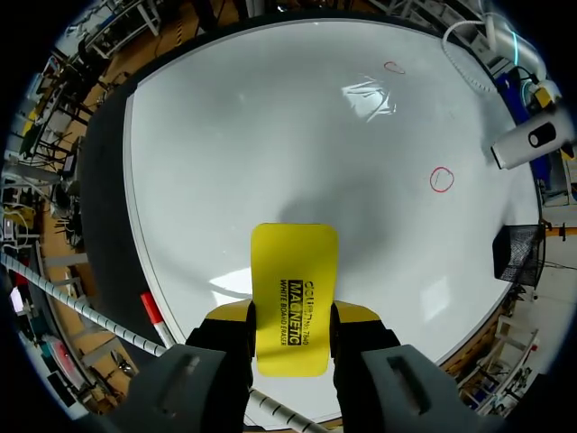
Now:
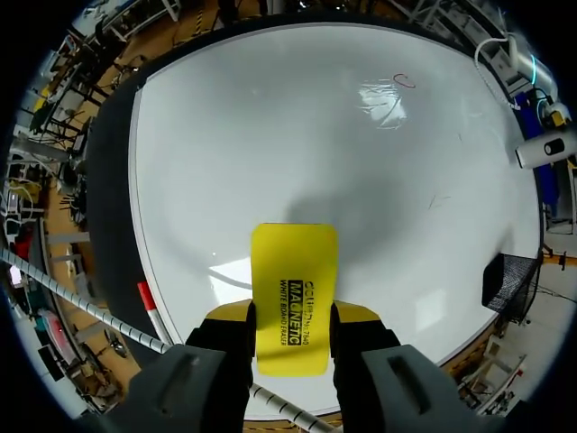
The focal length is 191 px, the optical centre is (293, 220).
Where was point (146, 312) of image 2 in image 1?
[153, 326]
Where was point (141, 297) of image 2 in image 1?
[146, 309]
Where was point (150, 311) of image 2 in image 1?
[156, 325]
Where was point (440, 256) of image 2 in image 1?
[439, 243]
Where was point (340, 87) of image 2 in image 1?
[324, 87]
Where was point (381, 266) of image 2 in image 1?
[382, 258]
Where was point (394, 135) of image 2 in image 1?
[382, 129]
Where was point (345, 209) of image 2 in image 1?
[340, 205]
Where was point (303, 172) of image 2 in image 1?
[295, 172]
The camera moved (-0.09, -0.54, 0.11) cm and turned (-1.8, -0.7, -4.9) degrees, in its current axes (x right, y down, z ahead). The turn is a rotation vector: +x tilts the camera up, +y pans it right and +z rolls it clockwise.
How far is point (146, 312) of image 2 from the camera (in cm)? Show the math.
Match in image 1: (153, 326)
Lens distortion: too large to triangulate
Depth by eye ≈ 17.4 cm
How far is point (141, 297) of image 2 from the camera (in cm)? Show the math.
Match in image 1: (146, 309)
Lens distortion: too large to triangulate
Depth by eye ≈ 17.3 cm
